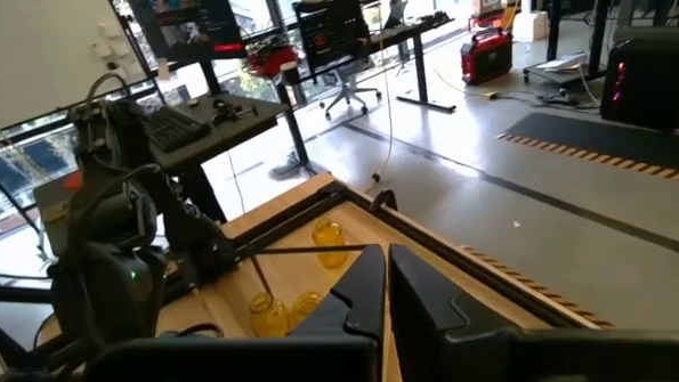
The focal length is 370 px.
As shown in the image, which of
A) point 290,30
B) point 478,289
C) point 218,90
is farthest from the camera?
point 290,30

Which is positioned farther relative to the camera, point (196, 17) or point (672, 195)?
point (672, 195)

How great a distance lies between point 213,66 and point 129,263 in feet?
4.61

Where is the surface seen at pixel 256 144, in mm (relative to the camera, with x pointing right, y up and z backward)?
(-815, 458, -3672)

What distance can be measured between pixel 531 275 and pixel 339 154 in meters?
1.85

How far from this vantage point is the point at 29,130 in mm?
2668

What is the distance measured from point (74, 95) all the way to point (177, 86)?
28.92 inches

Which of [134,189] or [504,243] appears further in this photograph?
[504,243]

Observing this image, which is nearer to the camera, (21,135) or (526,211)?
(526,211)

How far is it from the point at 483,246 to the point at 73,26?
291.8cm

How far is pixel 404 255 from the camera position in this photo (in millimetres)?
94

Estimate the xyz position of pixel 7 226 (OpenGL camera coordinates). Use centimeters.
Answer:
(-271.6, -29.1, -307.0)

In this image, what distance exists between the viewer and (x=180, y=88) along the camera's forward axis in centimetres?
312.0

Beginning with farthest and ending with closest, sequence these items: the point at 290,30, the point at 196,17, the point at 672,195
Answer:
1. the point at 290,30
2. the point at 672,195
3. the point at 196,17

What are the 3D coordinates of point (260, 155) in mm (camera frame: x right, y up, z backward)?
(-718, 323, -3420)

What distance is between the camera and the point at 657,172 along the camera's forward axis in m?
2.04

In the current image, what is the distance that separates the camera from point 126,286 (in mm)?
316

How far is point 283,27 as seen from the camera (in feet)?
12.03

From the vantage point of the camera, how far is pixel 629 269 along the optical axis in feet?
5.17

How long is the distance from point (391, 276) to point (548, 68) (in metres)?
3.82

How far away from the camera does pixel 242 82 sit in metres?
3.11

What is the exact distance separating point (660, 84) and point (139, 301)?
305.7 centimetres

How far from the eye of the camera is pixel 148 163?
0.61m
